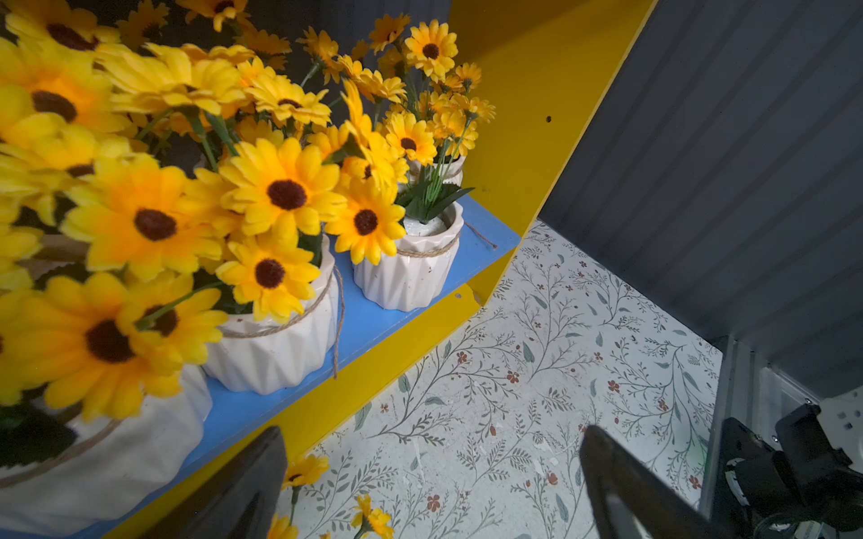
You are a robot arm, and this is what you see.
- Would turning the camera right reduce the error in centring the twine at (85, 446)?
- No.
- Stitching this image onto the right end of a panorama, would the twine sit nearer the stitch line than the far edge?
- Yes.
- If you stood beside the camera facing the same way as the lens, which side is the blue board at (241, 412) on, right or left?
- Left.
- Would tapping the blue board at (241, 412) from the left move it closer to the middle of the image?
- Yes.
